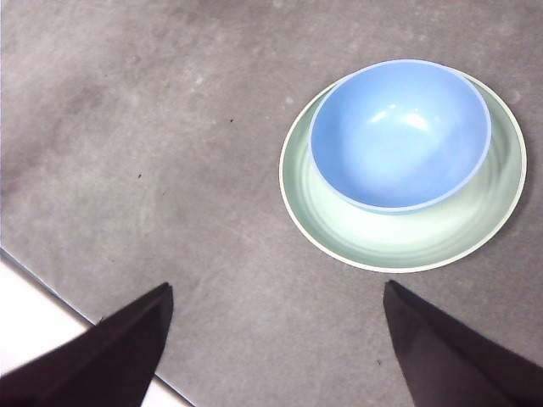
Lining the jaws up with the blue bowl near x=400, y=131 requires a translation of 0.115 m to the right and 0.003 m up.
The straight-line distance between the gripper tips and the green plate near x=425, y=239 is 0.226 m.
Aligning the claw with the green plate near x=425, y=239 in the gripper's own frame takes 0.120 m to the right and 0.070 m down.
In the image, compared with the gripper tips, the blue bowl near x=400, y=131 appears higher.
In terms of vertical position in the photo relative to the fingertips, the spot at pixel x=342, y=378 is further down.
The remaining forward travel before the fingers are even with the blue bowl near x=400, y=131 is 0.257 m.
